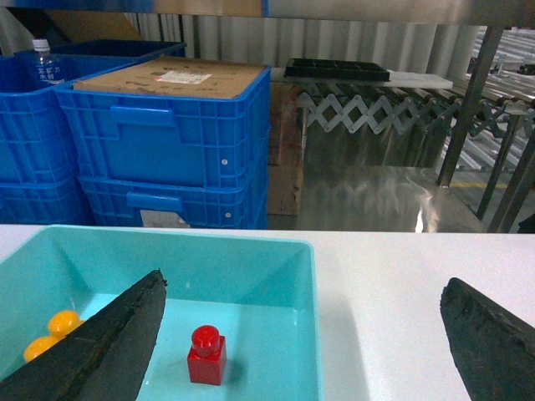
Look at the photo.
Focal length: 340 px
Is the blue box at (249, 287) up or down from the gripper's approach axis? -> down
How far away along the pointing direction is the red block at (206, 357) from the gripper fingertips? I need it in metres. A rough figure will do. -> approximately 0.12 metres
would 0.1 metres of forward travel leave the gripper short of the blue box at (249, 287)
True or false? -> true
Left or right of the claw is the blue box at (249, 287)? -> left
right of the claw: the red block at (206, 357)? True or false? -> false
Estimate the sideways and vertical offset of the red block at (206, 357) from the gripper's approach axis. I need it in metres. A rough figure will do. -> left by 0.07 metres, down by 0.21 metres
